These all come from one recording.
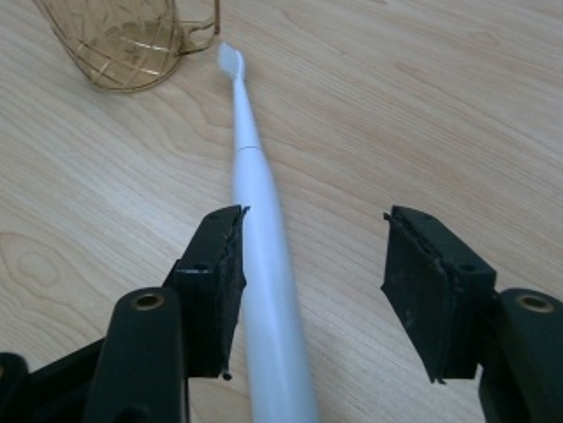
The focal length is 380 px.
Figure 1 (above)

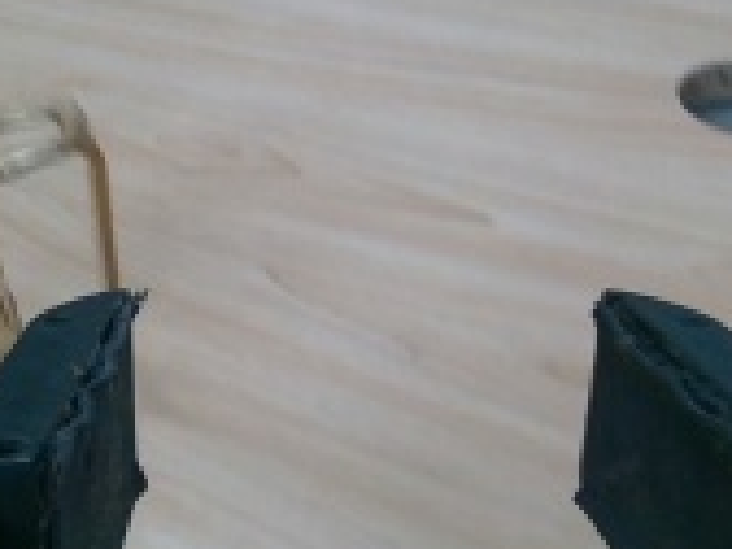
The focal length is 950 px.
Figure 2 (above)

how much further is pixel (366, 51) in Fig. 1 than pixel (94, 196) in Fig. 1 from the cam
About 46 millimetres further away.
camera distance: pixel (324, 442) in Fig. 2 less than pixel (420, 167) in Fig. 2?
Yes
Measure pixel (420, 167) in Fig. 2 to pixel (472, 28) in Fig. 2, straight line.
Roughly 99 millimetres.
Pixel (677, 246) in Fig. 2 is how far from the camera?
306 millimetres from the camera.
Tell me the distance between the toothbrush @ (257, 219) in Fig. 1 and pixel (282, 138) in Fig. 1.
They're about 63 millimetres apart.
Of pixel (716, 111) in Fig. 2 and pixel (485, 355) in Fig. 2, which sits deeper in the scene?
I think pixel (716, 111) in Fig. 2.
